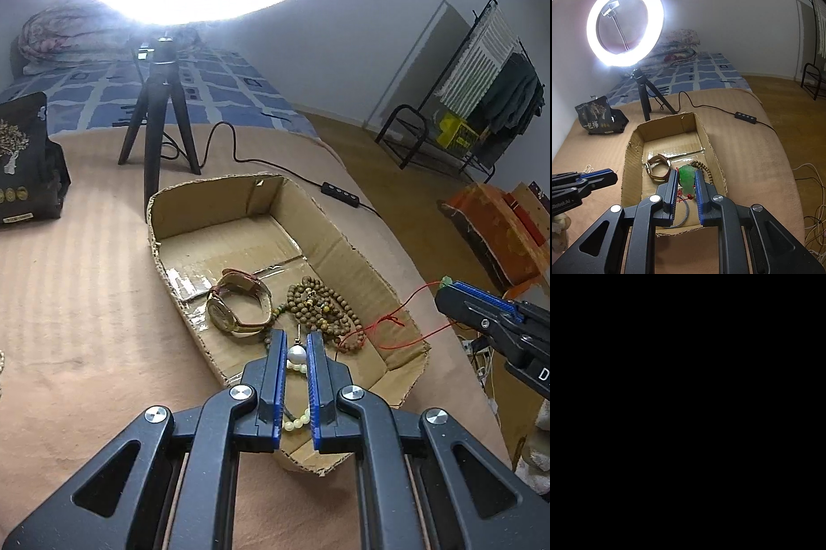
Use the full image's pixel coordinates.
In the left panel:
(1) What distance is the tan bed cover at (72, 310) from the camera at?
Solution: approximately 0.198 metres
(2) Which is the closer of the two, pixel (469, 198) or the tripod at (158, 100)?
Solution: the tripod at (158, 100)
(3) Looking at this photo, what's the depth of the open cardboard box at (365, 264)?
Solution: approximately 0.264 metres
